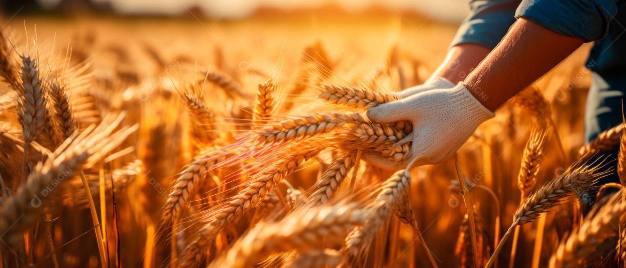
The breadth of the white knit glove at pixel (x=431, y=124) is about 8.7 centimeters.
